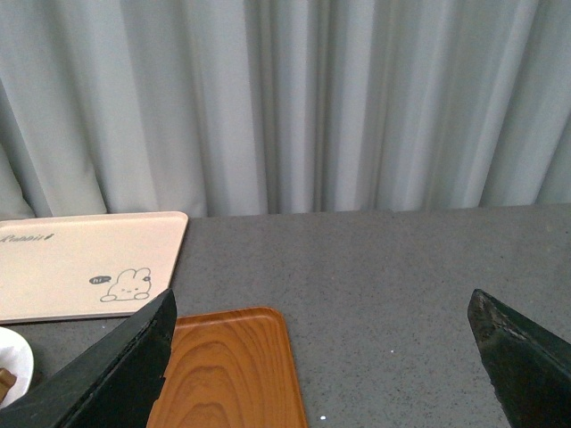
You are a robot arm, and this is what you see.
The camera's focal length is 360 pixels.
Point (x=296, y=276) has a depth from the camera of 55 centimeters.
The actual distance between point (x=129, y=273) and point (x=440, y=144) is close to 61 centimeters.
The distance separating point (x=296, y=276) and point (x=384, y=23) is roughly 44 centimeters.
The camera depth at point (x=384, y=23) is 58 centimeters.
Of point (x=129, y=273) and point (x=518, y=205), nearest the camera position is point (x=129, y=273).
The depth of point (x=21, y=139) is 61 centimeters.
Relative to the camera, point (x=440, y=144) sits at a depth of 69 centimeters.
